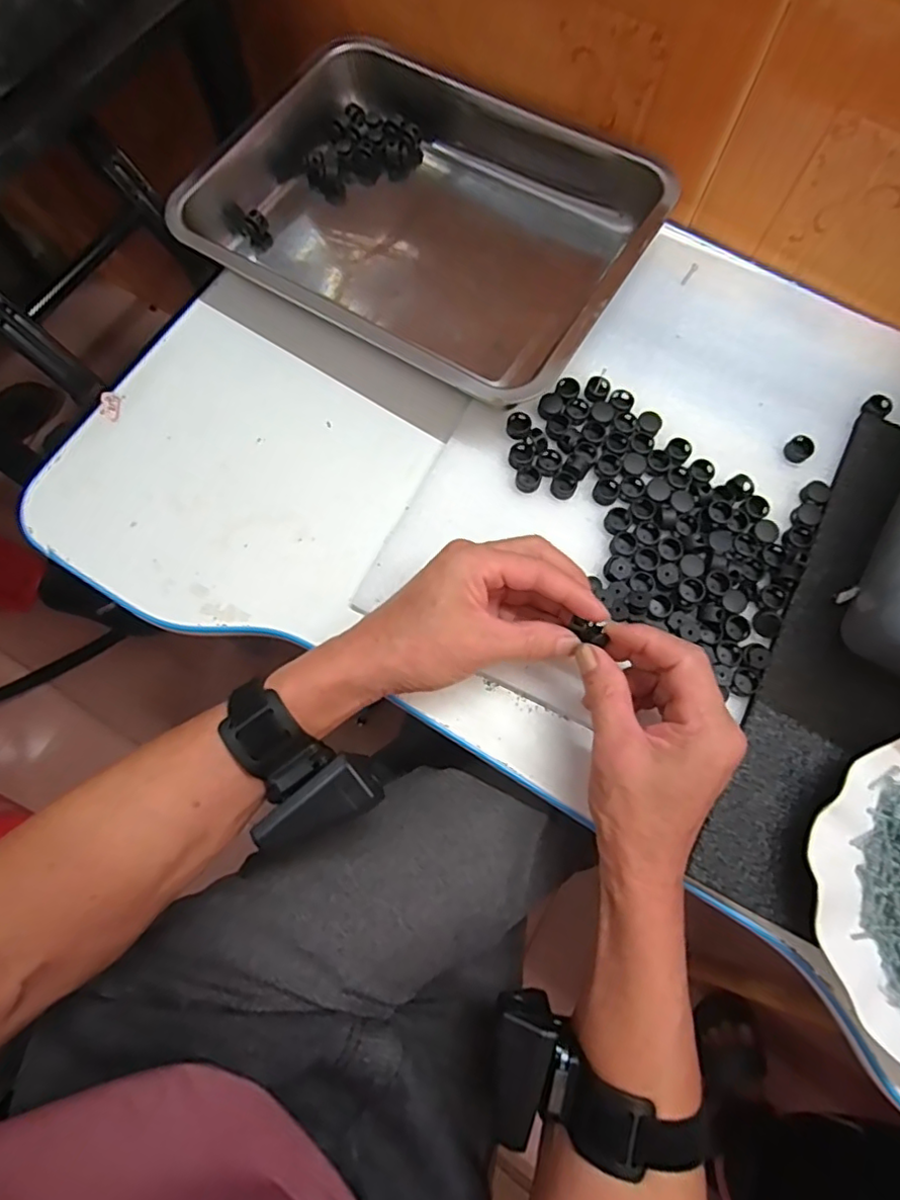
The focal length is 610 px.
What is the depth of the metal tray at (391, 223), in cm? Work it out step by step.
Opposite edges: (249, 125), (604, 310)
True size ≈ 30.0 cm
Apparent size = √((604 − 249)² + (310 − 125)²) = 400 px
Distance = focal length × true size / apparent size = 610 × 30.0 / 400 = 45.8 cm
